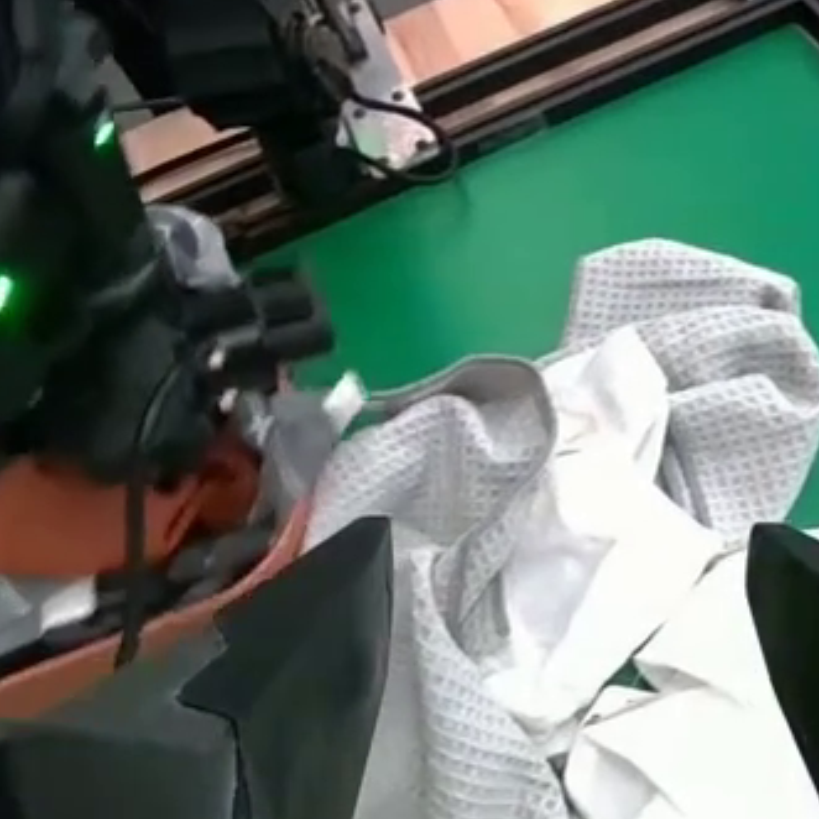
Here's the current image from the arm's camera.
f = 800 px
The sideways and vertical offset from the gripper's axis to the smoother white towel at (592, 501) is 1 in to the right and 5 in down.
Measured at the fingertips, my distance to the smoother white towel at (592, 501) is 11 in.
